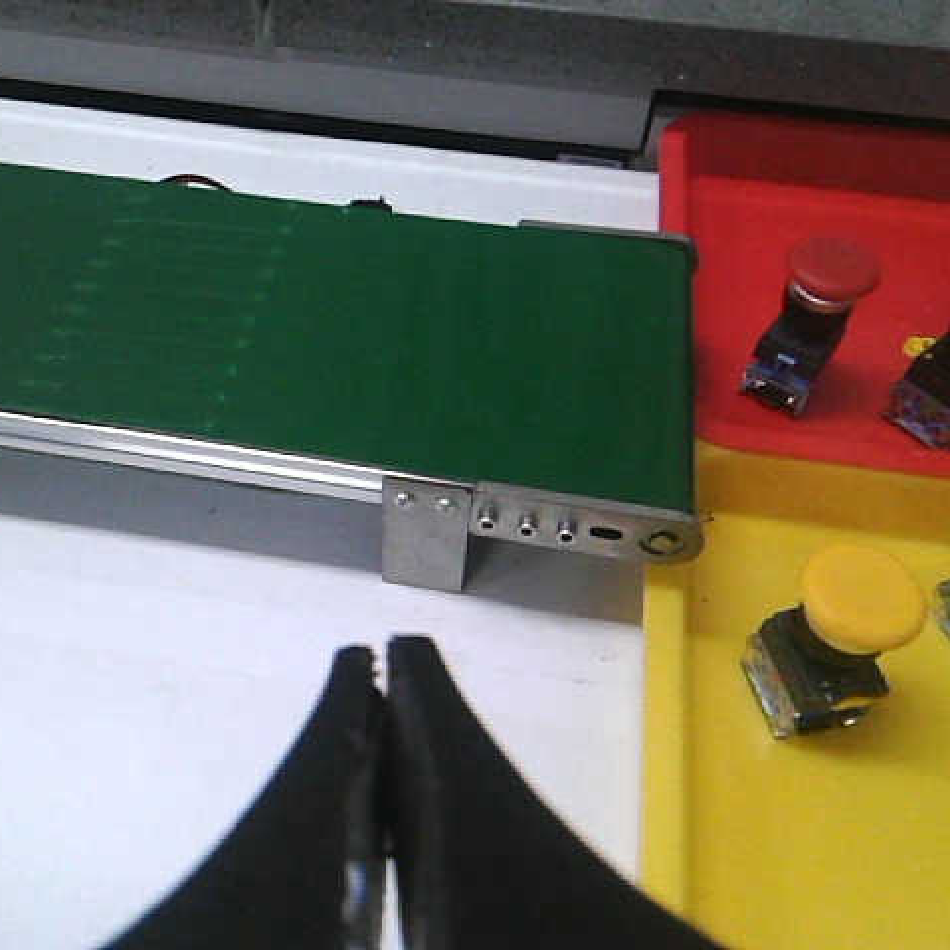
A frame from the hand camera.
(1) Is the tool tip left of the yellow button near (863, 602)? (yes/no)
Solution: Yes
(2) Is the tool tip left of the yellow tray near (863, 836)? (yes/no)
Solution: Yes
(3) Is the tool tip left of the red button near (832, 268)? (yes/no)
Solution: Yes
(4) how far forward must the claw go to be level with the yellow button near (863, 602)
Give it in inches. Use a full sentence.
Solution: Moving straight along its axis, the tool tip reaches the level of the yellow button near (863, 602) after 6.8 inches.
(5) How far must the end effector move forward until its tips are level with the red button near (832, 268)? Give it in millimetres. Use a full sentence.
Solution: The forward distance from the fingertips along the gripper's axis to the red button near (832, 268) is 308 millimetres.
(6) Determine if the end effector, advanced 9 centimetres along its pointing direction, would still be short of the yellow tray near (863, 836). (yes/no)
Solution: Yes
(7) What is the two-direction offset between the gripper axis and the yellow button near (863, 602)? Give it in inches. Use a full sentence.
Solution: The sideways and vertical offset from the gripper's axis to the yellow button near (863, 602) is 5.8 inches to the right and 3.1 inches down.
